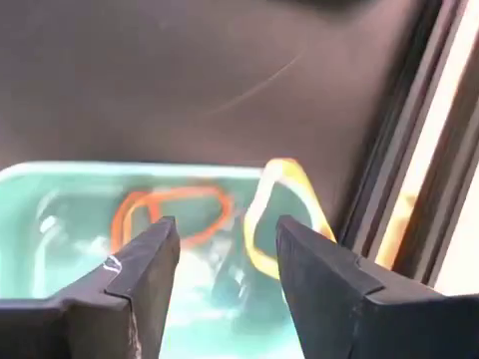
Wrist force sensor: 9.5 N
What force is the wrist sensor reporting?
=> 9.5 N
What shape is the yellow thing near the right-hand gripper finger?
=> It is a rounded loop with an open middle.
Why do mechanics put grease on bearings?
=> Grease reduces friction and wear so that the moving parts turn smoothly and last longer.
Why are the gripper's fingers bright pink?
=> They aren't pink; they're dark grey or black.
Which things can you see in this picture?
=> I can see a pale teal container, an orange looped item, a yellow loop, a dark surface and two dark gripper fingers.
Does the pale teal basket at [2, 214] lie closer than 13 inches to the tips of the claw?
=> yes
